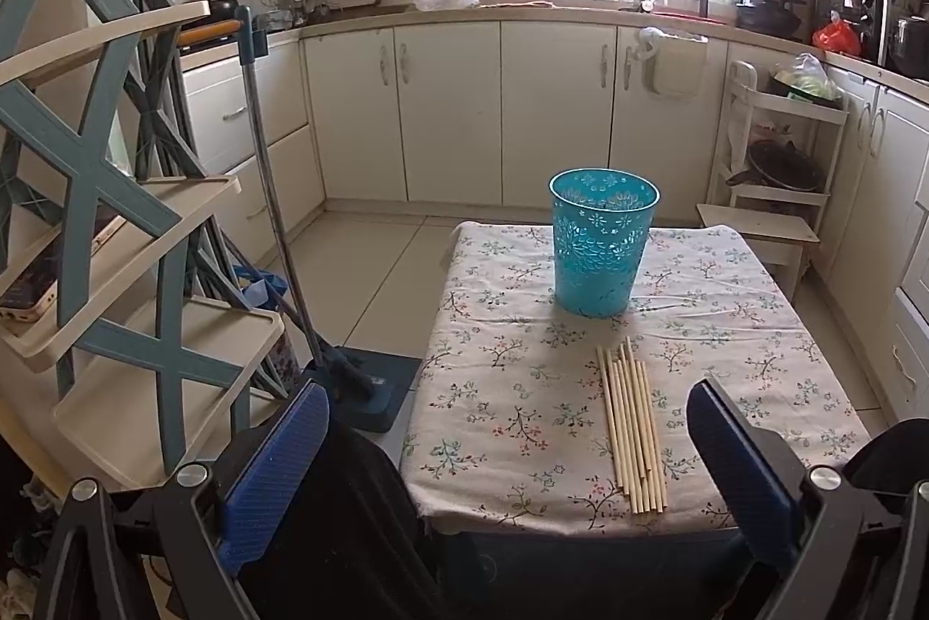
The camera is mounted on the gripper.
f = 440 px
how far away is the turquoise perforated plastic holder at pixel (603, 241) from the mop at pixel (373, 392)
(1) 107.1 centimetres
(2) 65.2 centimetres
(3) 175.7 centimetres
2
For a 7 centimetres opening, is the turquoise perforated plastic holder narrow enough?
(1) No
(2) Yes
1
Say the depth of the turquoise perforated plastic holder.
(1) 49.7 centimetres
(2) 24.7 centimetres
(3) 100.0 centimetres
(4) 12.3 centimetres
1
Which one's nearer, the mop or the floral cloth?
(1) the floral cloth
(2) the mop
1
